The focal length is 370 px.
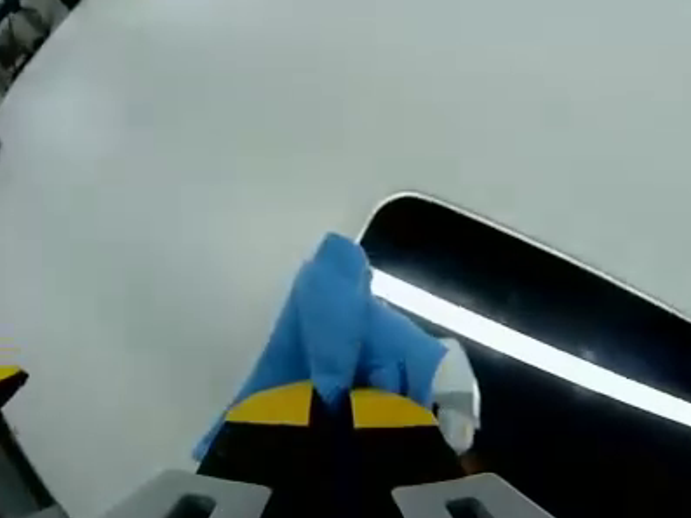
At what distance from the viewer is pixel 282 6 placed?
217 millimetres

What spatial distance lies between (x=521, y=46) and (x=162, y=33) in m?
0.28

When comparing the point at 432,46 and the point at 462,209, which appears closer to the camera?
the point at 462,209

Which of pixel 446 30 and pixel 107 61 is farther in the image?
pixel 107 61

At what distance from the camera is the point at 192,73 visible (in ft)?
0.70

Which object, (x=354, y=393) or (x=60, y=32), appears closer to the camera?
(x=354, y=393)

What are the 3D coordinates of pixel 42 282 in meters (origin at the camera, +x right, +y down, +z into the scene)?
(-0.207, 0.023, 0.191)

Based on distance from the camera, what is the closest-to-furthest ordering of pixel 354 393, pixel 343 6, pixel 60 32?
pixel 354 393, pixel 343 6, pixel 60 32

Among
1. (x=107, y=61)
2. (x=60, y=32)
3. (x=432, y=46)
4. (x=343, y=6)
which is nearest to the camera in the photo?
(x=432, y=46)

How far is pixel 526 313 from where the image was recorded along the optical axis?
0.13m

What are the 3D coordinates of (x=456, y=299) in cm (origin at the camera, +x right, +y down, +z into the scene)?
(4.3, 1.6, 13.7)

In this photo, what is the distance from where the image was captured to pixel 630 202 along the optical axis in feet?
0.44

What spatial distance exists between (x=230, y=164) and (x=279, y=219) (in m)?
0.05

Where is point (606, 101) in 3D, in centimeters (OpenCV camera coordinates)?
(14.5, -7.9, 15.0)

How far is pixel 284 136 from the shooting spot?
181mm

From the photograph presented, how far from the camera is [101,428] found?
15.4 cm

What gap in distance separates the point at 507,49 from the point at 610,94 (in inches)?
2.59

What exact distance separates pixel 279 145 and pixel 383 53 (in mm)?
82

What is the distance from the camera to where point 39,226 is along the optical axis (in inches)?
8.18

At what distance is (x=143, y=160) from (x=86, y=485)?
0.21 metres

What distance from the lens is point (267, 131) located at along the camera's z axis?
0.18 m

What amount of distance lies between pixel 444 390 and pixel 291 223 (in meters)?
0.10

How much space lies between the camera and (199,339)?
0.16 metres
